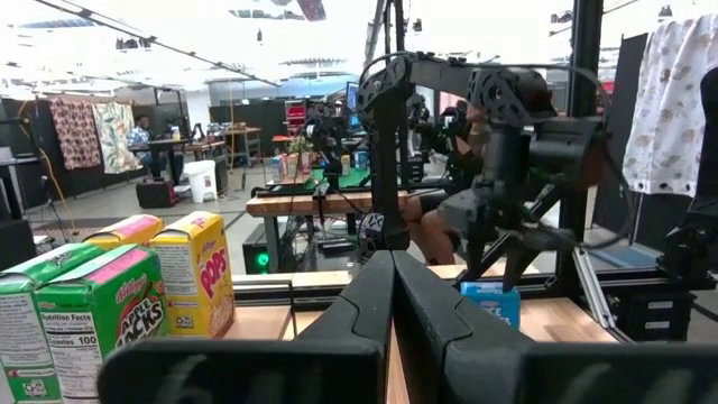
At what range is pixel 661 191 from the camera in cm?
279.7

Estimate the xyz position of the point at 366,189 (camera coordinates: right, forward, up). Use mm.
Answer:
(24, 1789, 77)

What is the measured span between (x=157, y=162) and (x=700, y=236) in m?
5.595

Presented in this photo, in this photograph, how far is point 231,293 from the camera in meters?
0.410

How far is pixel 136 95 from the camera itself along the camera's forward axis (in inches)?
201.40

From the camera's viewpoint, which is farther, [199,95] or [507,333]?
[199,95]

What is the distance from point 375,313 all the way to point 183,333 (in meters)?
0.346

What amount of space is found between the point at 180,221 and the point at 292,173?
177.0 cm

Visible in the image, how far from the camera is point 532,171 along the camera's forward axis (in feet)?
1.441

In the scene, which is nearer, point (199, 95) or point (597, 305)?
point (597, 305)

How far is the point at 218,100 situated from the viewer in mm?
5221

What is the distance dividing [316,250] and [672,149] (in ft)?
9.124

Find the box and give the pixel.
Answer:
(490, 303)

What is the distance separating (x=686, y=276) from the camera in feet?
2.302

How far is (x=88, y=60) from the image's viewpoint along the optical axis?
15.452 feet

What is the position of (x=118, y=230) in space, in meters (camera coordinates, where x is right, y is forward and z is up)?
(-0.235, 0.348, -0.025)

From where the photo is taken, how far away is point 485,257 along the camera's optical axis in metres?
0.512

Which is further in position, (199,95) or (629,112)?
(199,95)
